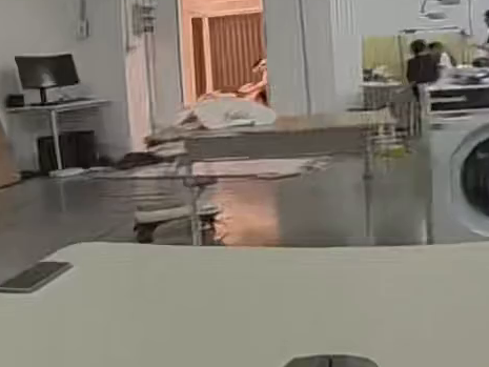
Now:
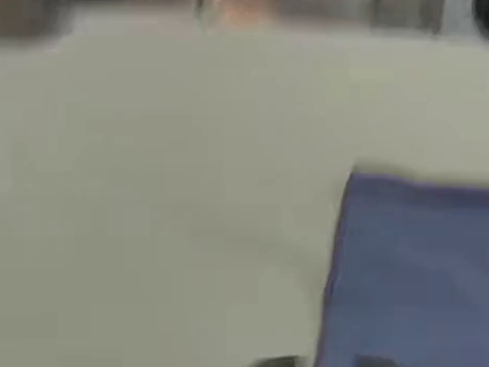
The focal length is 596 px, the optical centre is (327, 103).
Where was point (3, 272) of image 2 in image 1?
out of view
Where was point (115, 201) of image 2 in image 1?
out of view
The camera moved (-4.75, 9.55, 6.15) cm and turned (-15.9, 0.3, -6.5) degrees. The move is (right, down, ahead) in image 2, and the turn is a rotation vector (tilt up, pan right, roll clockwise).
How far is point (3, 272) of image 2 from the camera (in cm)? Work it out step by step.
In image 1: out of view, so can't triangulate
Depth ≈ 37.6 cm
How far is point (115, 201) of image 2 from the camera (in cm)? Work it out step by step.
In image 1: out of view, so can't triangulate
Depth ≈ 48.7 cm
